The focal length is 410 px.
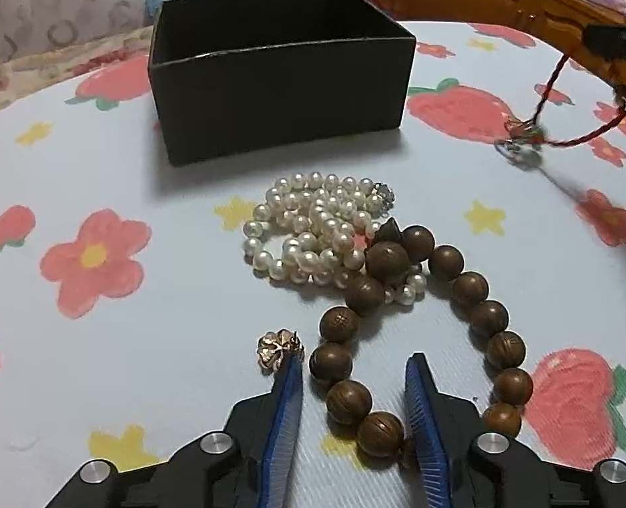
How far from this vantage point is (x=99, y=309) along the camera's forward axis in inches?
5.70

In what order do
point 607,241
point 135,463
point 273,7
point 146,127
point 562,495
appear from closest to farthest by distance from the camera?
point 562,495
point 135,463
point 607,241
point 146,127
point 273,7

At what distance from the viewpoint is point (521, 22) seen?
1.169 m

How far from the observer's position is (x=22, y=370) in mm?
126

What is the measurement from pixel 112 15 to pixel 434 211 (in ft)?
6.802

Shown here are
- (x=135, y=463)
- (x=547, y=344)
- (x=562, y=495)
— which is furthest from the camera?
(x=547, y=344)

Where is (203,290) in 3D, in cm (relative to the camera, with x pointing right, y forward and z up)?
(-4.2, 15.1, -1.4)

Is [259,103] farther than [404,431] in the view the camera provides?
Yes

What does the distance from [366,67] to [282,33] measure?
0.120 m

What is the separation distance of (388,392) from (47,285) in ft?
0.479

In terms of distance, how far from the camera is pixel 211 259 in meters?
0.161

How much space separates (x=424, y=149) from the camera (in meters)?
0.211

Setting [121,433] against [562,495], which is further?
[121,433]

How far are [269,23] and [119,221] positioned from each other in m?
0.181

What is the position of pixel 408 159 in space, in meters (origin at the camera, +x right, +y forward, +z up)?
(0.049, 0.205, 0.049)

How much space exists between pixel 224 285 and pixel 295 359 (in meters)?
0.048

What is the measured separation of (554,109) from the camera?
25.9 cm

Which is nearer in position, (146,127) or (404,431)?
(404,431)

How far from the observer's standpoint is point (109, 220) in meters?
0.175

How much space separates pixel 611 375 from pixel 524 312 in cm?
4.7

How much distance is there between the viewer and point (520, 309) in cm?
14.7

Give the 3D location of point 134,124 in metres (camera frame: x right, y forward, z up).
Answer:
(-0.111, 0.228, 0.079)

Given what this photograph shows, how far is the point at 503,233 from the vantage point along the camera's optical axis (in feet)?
0.569
